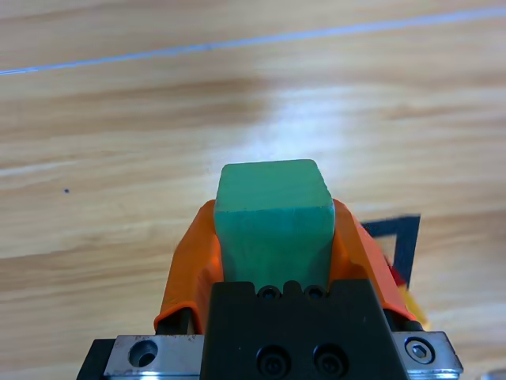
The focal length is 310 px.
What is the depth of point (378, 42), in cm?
21.1
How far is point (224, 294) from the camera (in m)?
0.078
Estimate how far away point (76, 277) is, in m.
0.279
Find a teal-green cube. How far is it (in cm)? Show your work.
Pixel: (273, 225)
Edge pixels: (215, 228), (335, 223)
Span in the image = √((335 − 215)² + (228 − 223)²) = 120 px
True span ≈ 4.2 cm
Depth = focal length × true span ÷ span in the image = 310 × 4.2 ÷ 120 = 10.8 cm
